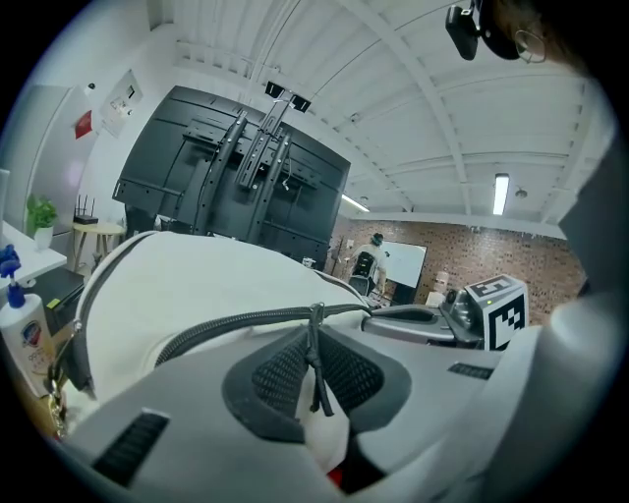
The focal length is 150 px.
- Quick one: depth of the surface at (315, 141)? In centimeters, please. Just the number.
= 80.0
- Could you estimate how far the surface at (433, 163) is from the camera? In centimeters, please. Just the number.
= 200.1
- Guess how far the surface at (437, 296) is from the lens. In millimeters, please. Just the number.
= 2723
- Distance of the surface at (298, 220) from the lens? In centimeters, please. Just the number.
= 78.1
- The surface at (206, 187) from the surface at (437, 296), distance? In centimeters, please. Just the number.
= 412.4
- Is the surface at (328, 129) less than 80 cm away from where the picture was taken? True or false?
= False
